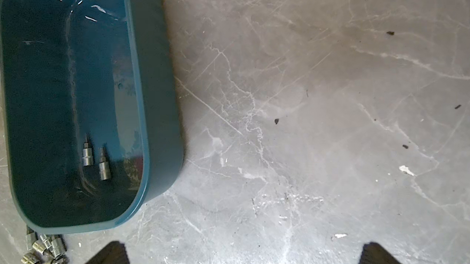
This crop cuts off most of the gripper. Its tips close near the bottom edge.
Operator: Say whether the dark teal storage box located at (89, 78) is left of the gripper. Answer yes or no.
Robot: yes
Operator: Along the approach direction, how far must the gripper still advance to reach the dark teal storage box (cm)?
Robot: 21.5 centimetres
